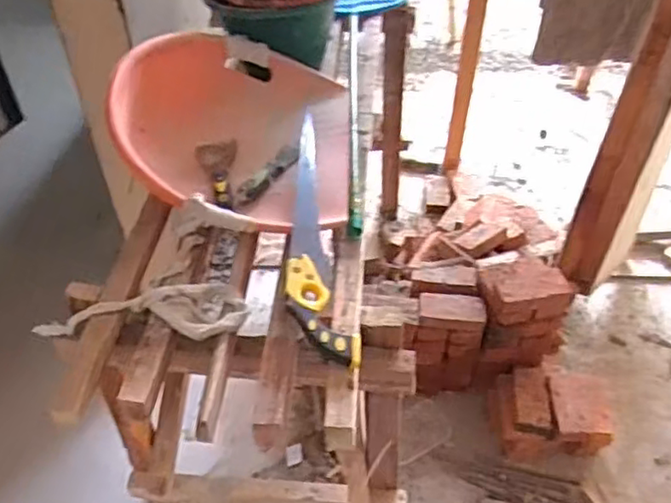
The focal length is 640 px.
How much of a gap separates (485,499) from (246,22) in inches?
46.64

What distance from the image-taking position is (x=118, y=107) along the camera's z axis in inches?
38.42

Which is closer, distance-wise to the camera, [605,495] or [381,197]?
[605,495]

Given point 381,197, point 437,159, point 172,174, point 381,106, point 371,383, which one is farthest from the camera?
point 437,159

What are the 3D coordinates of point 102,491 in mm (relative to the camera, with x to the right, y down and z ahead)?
(-551, 568, 1505)

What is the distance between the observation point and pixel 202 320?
899 millimetres

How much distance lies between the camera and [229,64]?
120.2cm

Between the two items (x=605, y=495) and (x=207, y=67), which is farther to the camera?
(x=605, y=495)

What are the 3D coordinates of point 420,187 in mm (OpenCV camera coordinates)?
(296, -223, 2263)

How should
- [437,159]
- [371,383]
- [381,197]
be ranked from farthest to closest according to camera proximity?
[437,159], [381,197], [371,383]

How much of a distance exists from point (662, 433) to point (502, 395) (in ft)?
1.355

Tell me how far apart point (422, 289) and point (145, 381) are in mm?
1008

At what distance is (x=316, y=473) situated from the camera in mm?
1574

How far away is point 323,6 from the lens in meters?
1.169

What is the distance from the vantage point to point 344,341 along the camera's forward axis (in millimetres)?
824

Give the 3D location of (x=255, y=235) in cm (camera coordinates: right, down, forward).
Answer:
(-12.1, -2.4, 96.3)

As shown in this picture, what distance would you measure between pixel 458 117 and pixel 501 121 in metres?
0.444

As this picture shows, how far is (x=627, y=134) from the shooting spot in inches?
64.27

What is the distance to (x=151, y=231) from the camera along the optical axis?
1.025 meters

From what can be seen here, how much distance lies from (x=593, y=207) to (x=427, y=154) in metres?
0.813

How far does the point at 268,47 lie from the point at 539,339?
0.933 metres

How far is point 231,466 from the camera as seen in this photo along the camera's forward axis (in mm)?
1604

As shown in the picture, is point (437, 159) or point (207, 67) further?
point (437, 159)
